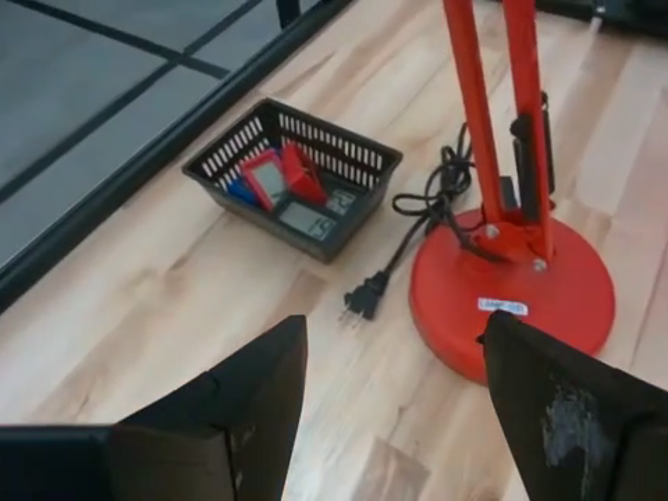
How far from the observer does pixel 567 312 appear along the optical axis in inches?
12.08

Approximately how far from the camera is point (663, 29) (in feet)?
1.629

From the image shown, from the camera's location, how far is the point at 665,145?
1.374ft

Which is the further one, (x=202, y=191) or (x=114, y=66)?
(x=114, y=66)

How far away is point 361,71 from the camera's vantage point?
53.5 centimetres

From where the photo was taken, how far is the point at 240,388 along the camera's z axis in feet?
0.223

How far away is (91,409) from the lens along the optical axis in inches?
13.17

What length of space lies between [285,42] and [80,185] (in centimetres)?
155.5

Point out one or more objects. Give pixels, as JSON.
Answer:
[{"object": "black mesh plastic basket", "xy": [292, 176]}]

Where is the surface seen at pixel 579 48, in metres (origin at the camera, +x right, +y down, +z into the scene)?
(0.293, -0.241, 0.519)

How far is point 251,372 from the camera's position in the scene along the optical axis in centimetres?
7.4

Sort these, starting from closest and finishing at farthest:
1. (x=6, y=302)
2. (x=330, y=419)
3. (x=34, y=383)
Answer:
(x=330, y=419)
(x=34, y=383)
(x=6, y=302)

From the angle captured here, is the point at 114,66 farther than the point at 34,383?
Yes

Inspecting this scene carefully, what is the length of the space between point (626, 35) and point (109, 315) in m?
0.639

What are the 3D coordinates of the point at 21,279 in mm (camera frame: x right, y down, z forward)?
(-268, 25, 398)

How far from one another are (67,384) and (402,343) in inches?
10.04

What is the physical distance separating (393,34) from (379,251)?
34.0cm

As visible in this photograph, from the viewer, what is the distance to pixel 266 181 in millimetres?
408
